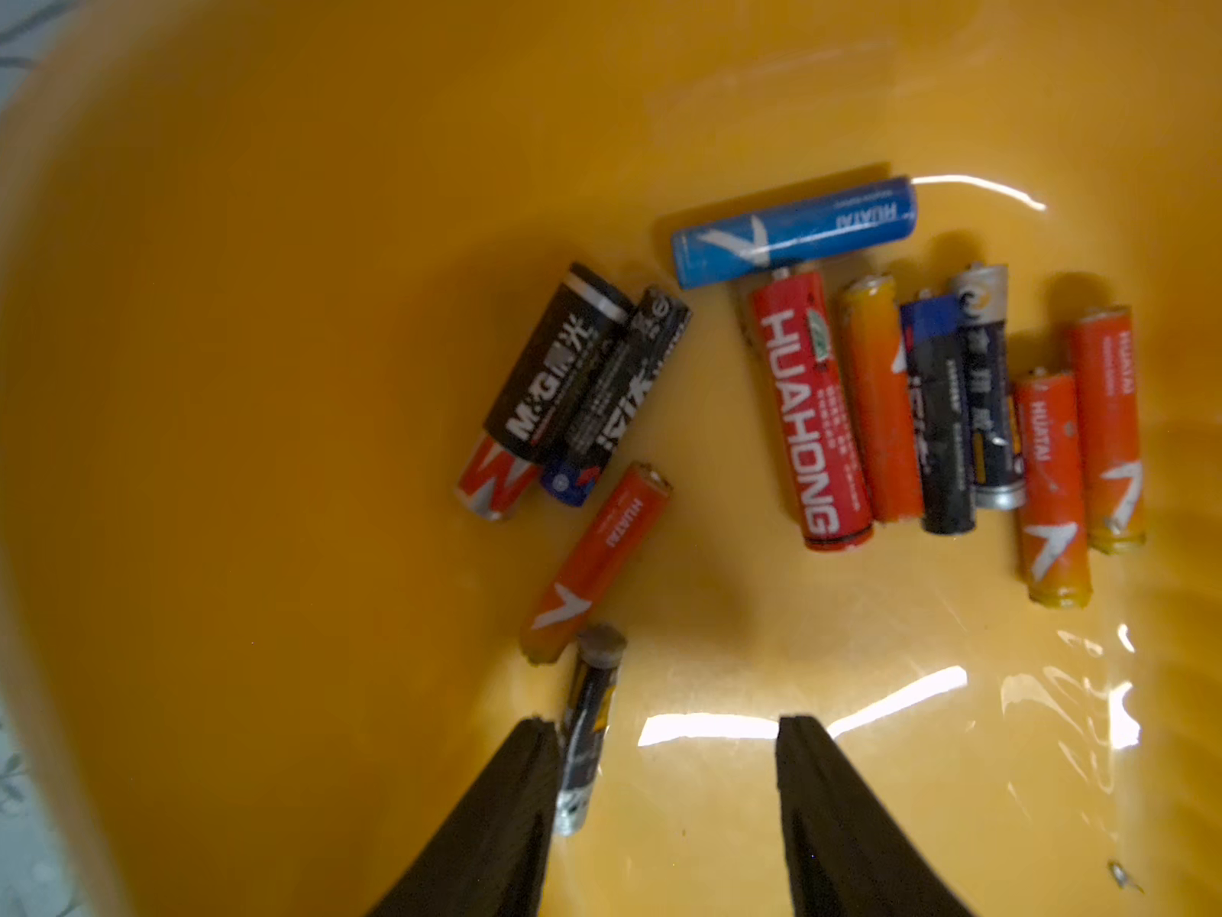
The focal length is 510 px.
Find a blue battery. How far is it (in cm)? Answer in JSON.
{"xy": [871, 215], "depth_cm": 8.3}
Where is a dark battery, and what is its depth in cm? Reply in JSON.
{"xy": [926, 316], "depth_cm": 8.8}
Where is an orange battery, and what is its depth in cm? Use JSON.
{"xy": [626, 517], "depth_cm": 9.2}
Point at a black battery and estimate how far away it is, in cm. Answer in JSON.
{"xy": [586, 316], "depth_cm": 8.7}
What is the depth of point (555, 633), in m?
0.099
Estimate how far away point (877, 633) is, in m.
0.105
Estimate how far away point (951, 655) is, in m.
0.108
